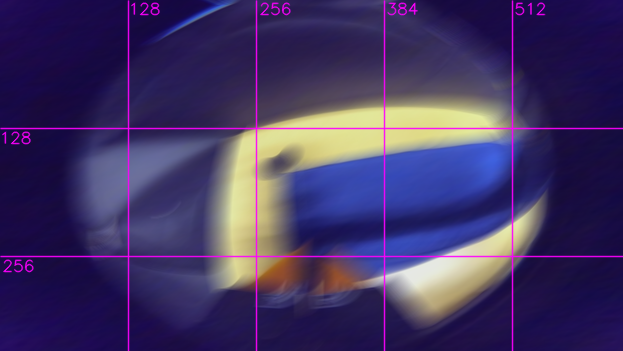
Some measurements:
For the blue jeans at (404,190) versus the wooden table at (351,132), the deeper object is the wooden table.
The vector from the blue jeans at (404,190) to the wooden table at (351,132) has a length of 163 mm.
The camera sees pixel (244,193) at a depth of 273 mm.
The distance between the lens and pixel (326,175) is 256 mm.
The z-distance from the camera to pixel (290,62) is 179 mm.
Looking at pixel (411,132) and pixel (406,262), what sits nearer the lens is pixel (406,262).
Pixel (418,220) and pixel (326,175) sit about 172 mm from each other.
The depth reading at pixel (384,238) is 186 mm.
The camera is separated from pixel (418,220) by 188 mm.
